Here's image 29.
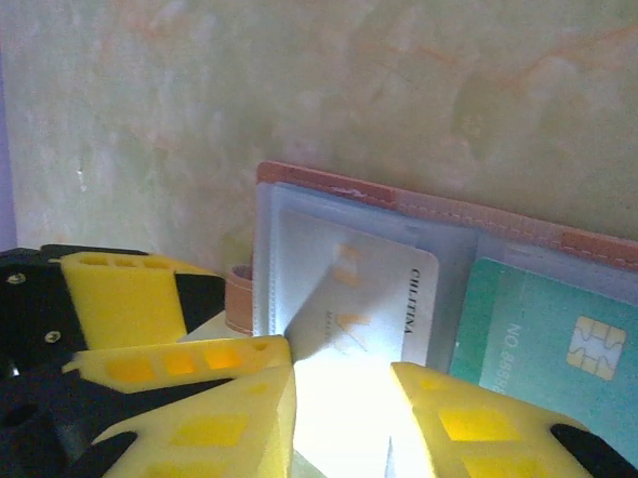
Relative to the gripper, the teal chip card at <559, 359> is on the right.
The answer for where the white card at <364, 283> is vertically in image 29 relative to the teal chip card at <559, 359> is up.
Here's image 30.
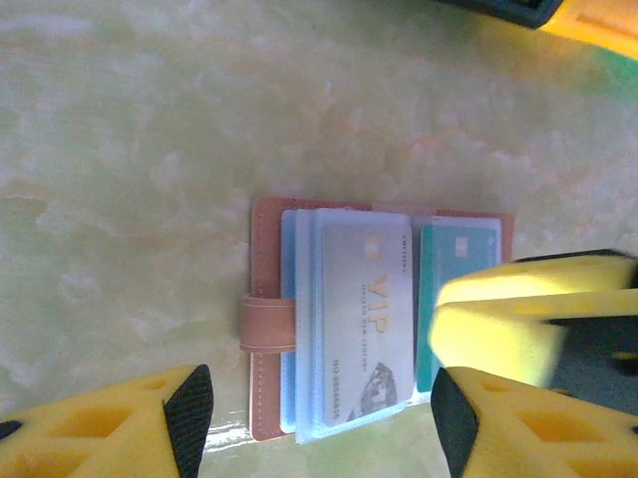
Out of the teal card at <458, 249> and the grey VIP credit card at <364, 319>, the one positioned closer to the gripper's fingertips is the grey VIP credit card.
